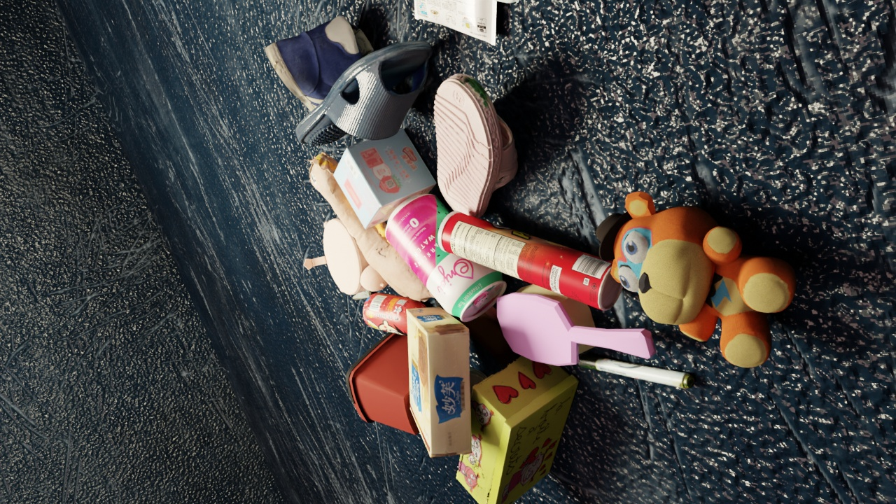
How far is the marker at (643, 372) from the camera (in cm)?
69.5
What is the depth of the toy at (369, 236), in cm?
93.6
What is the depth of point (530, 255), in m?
0.68
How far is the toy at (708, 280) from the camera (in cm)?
54.4
